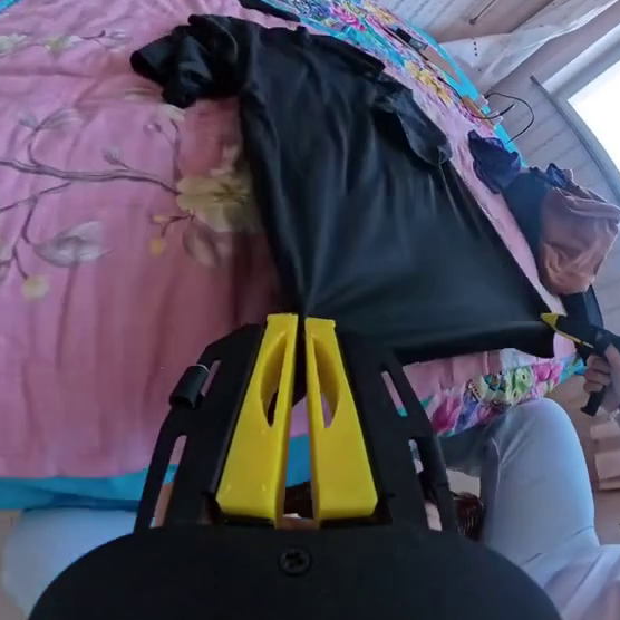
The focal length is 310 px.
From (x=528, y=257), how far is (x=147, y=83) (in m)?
0.857

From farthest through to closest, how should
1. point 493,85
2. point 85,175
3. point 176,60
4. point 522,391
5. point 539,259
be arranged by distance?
point 493,85, point 539,259, point 522,391, point 176,60, point 85,175

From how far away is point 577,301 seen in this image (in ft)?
2.259

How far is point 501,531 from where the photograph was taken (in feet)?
1.070

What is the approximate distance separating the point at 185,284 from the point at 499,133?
1.490 meters

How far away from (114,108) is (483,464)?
0.755m

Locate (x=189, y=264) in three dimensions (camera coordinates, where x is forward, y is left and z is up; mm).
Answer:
(243, 98, 37)

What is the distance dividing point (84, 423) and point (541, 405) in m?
0.676

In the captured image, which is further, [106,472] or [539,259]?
[539,259]

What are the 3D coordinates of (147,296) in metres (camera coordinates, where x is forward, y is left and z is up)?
(0.219, 0.123, 0.011)

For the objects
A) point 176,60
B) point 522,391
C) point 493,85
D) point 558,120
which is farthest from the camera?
point 493,85

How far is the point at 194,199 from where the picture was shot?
0.267 m

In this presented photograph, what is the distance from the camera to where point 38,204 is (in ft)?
0.616

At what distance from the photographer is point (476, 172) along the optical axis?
0.694m

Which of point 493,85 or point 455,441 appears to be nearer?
point 455,441

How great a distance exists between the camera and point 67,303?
0.185m

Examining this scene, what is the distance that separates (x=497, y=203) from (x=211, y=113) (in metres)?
0.711

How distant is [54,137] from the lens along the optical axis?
210 mm

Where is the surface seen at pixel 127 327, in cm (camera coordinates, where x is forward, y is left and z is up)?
(20.5, 13.3, -1.2)

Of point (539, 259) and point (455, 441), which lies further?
point (539, 259)

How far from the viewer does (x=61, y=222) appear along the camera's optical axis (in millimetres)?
196

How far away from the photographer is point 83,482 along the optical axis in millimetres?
179

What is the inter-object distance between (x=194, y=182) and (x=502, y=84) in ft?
8.281
